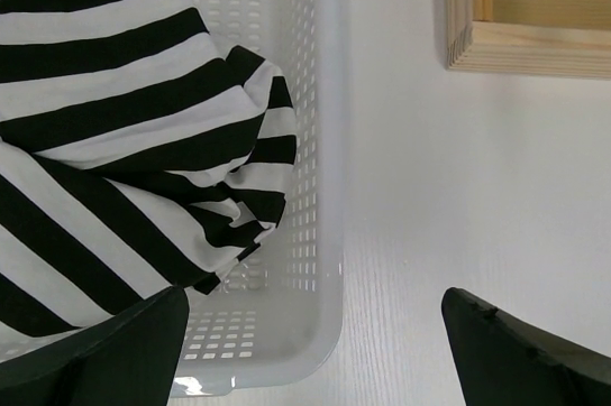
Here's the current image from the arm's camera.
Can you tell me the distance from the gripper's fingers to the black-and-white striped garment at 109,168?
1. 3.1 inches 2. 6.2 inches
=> 2
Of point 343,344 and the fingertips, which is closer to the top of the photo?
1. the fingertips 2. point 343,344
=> 1
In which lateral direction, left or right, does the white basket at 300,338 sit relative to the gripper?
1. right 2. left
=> 2
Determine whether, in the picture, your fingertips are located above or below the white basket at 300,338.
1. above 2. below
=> 1
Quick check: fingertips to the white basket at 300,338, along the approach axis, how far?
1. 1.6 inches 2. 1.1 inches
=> 1
